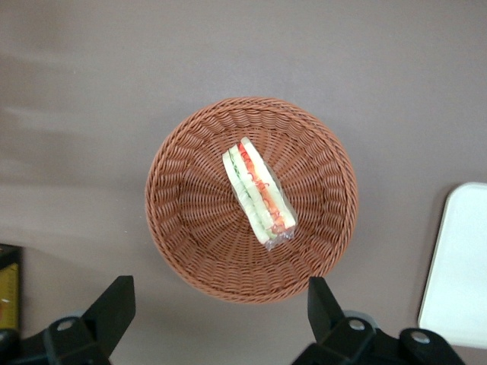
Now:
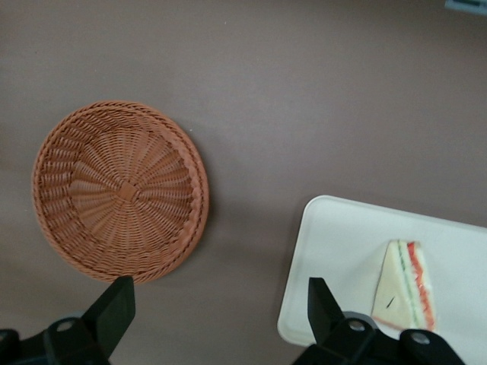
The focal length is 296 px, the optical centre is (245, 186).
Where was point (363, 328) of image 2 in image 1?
on the gripper
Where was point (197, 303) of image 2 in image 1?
hidden
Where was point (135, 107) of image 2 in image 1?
[266, 104]
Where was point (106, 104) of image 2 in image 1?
[232, 103]
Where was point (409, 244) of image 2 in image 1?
out of view
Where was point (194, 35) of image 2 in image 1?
[315, 11]
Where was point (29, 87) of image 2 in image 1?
[118, 89]
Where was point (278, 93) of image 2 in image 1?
[416, 72]
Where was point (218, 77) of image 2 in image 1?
[345, 59]
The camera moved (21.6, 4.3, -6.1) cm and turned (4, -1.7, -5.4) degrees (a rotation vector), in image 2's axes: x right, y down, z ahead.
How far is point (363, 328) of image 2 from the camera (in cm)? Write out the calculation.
In image 1: it moves with the camera, so can't triangulate
Estimated depth ≈ 10.1 cm
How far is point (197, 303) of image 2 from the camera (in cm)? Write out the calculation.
In image 1: hidden, so can't triangulate
Estimated depth ≈ 52.9 cm
